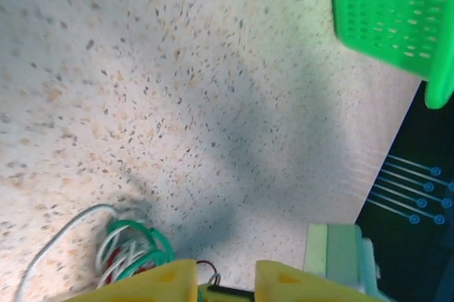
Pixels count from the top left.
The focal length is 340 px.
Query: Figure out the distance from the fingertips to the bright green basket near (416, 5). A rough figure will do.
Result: 22 centimetres
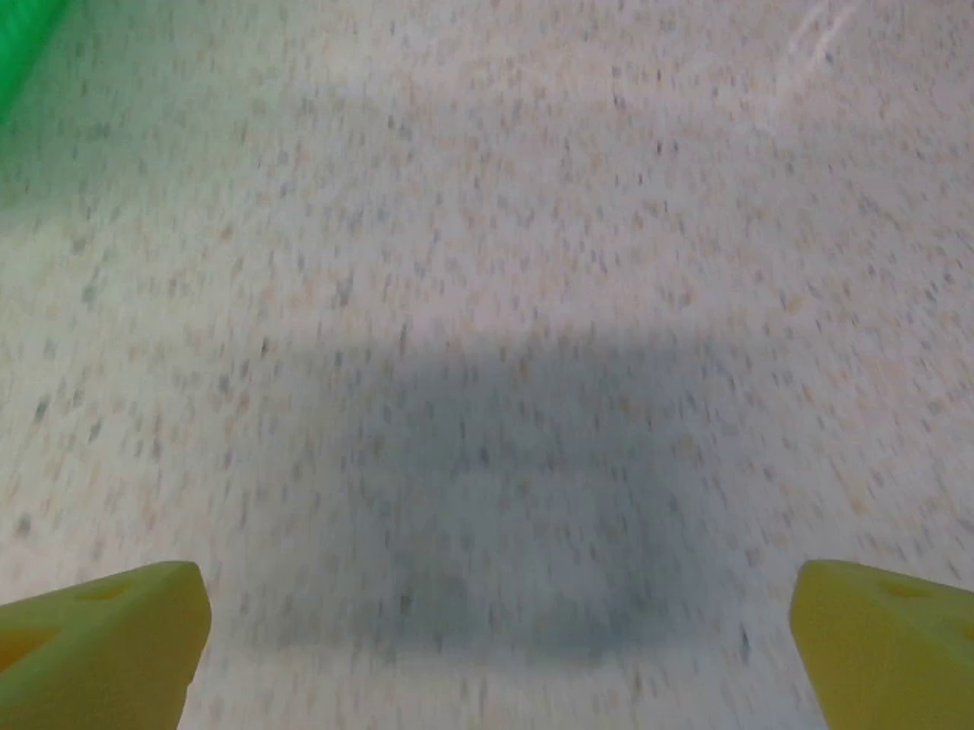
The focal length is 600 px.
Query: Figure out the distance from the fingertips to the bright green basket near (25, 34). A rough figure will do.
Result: 23 centimetres
